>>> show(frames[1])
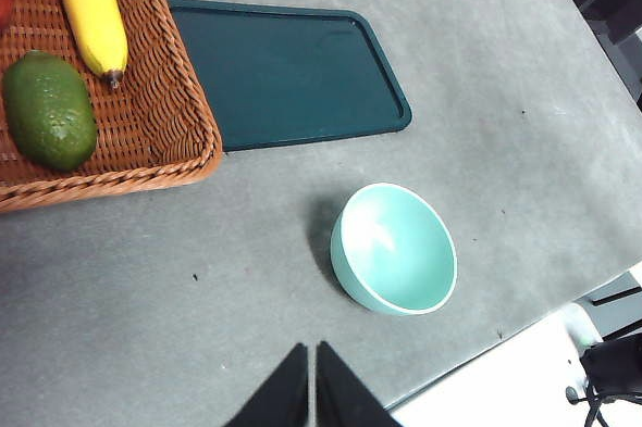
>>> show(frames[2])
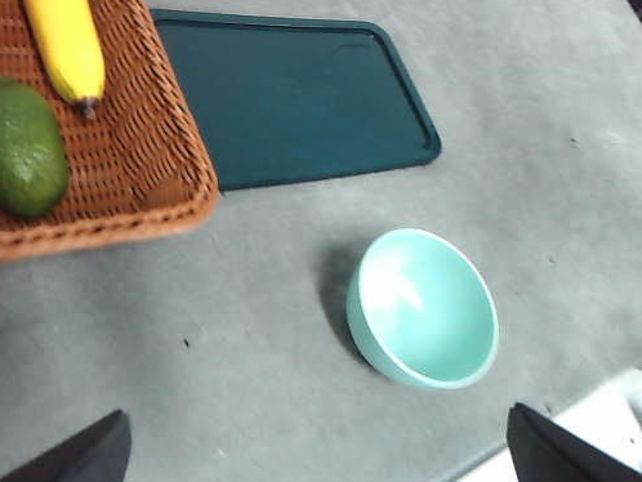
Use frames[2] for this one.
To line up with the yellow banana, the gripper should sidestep left.
